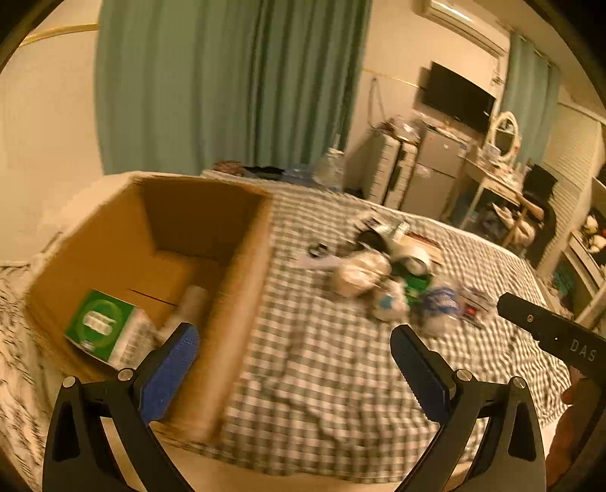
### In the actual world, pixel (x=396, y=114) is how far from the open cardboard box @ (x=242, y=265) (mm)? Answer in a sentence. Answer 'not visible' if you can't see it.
Taking depth into account, pixel (x=396, y=114) and the open cardboard box @ (x=242, y=265) are 2059 mm apart.

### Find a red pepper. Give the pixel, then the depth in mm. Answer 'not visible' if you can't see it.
not visible

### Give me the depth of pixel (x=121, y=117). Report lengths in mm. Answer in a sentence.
Seen from the camera, pixel (x=121, y=117) lies at a depth of 585 mm.

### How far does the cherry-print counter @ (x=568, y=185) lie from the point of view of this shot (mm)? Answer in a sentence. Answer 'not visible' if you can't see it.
not visible

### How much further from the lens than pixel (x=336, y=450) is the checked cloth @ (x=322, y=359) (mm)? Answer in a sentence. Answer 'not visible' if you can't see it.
Taking pixel (x=336, y=450) as the reference, the checked cloth @ (x=322, y=359) is farther away by 89 mm.

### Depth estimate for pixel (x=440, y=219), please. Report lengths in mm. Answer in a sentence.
The camera's distance to pixel (x=440, y=219) comes out to 1782 mm.

